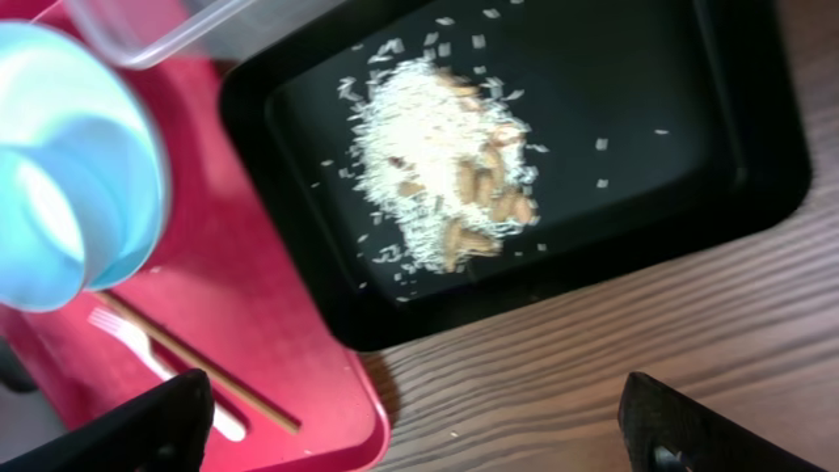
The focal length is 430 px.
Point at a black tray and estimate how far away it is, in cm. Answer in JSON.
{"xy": [631, 67], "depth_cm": 23.2}
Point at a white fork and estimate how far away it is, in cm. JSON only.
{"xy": [121, 328], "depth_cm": 34.9}
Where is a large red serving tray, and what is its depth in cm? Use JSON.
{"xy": [216, 287], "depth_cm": 32.5}
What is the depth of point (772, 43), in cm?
19.0
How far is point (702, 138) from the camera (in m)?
0.236
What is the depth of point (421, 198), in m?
0.271
